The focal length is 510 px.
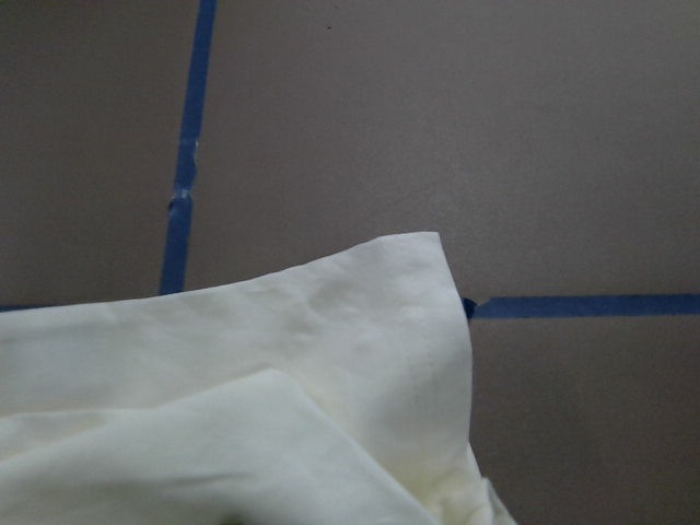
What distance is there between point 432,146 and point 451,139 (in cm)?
1.2

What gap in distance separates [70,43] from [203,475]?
0.830ft

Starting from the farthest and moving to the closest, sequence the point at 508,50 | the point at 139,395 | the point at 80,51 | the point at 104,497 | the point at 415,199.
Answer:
the point at 508,50
the point at 80,51
the point at 415,199
the point at 139,395
the point at 104,497

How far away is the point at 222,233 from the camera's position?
22.9 centimetres

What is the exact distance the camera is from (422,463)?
17.7 cm

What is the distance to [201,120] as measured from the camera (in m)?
0.26

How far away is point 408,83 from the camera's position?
28.7cm

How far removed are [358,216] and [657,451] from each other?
0.511 feet

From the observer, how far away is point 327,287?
20.1 centimetres

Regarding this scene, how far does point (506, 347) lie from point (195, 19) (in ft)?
0.84

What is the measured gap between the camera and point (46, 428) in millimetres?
170

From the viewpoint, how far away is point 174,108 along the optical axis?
26.4cm

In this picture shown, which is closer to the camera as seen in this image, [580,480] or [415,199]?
[580,480]

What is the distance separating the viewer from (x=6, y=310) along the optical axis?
20.3 cm

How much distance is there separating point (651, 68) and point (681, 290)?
15.7cm

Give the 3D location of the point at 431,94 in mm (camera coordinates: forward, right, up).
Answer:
(284, 45, 93)

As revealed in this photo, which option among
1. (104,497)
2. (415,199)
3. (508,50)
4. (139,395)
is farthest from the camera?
(508,50)

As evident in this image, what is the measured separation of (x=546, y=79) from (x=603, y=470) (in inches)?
8.50

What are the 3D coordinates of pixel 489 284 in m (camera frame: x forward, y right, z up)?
(0.226, 0.062, -0.011)

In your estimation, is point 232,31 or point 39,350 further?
point 232,31

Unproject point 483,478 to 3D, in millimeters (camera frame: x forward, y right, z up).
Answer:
(182, 48, -78)

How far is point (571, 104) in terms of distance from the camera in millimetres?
288

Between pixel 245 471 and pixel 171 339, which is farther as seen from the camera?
pixel 171 339
